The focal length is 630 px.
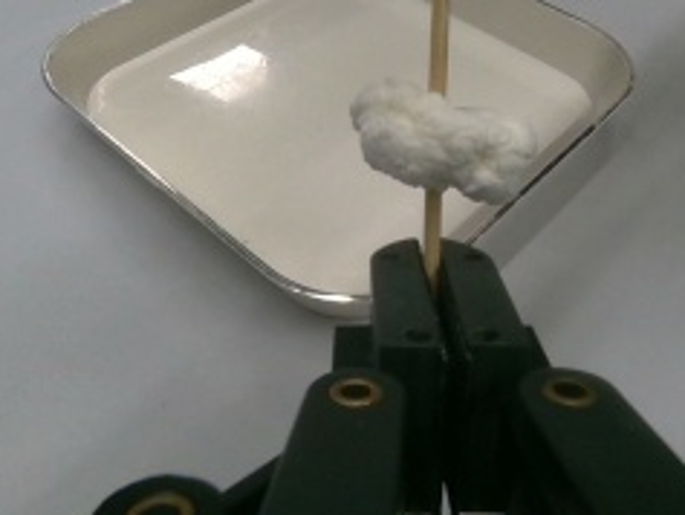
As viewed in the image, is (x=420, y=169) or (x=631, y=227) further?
(x=631, y=227)

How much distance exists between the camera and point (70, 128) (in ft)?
0.67

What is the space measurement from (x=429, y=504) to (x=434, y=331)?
0.071 feet

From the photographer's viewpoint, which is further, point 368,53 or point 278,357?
point 368,53

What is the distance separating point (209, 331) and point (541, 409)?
0.352 ft

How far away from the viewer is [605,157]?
0.20m

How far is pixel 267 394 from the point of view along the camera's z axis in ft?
0.49

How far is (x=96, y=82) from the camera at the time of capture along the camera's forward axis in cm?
21.3

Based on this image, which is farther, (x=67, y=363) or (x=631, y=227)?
(x=631, y=227)

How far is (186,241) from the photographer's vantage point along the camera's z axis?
177 millimetres

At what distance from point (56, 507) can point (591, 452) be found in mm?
116

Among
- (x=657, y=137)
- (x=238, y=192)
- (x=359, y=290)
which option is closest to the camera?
(x=359, y=290)

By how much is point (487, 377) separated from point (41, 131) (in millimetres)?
180

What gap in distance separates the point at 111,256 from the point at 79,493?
64mm

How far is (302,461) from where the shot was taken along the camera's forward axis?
0.06 m

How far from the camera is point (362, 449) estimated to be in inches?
2.45

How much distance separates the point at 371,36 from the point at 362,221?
92 millimetres

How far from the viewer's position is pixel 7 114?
20.9 centimetres

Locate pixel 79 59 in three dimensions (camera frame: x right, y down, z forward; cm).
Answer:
(-8.6, -6.5, 20.7)

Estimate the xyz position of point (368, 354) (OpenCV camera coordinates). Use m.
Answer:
(0.004, 0.013, 0.085)

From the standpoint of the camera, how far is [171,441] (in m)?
0.14

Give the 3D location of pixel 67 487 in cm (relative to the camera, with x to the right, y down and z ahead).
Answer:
(-5.8, 4.9, 13.5)

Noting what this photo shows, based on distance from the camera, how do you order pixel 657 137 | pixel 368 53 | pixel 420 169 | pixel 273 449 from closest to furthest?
pixel 420 169 → pixel 273 449 → pixel 657 137 → pixel 368 53
